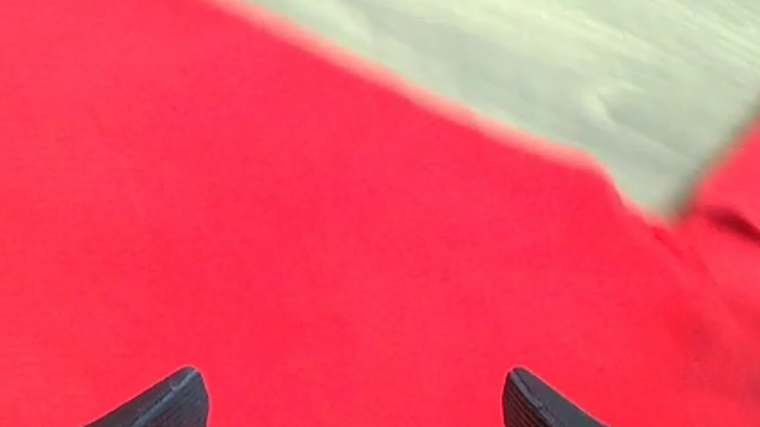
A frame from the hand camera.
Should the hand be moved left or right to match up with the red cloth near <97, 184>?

Left

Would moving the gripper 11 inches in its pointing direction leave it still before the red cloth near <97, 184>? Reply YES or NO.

NO

